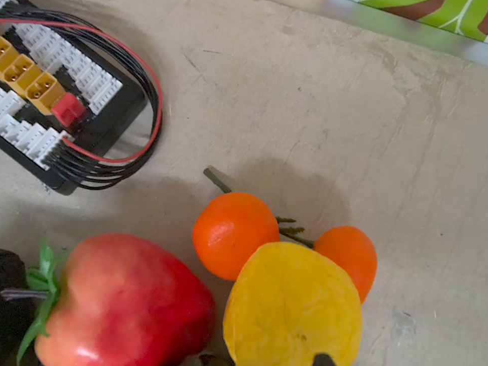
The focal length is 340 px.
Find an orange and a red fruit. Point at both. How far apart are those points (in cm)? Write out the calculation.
Orange: pixel (236, 225), depth: about 16.0 cm
Red fruit: pixel (132, 317), depth: about 13.5 cm
Gap across the image: about 5.1 cm
Depth gap = 16.0 - 13.5 = 2.5 cm
Distance = sqrt(gap across the image^2 + depth gap^2) = sqrt(5.1^2 + 2.5^2) = 5.7 cm
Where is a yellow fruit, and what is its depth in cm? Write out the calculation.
Position in the image: (293, 313)
Opposite edges: (223, 325), (361, 316)
Size in pixels = sqrt((361 - 223)^2 + (325 - 316)^2) = 138 px
Physical size: about 5.3 cm
Depth = focal length * physical size / size in pixels = 340 * 5.3 / 138 = 13.1 cm
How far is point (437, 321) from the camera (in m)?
0.20
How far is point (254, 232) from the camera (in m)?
0.16
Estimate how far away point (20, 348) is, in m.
0.13
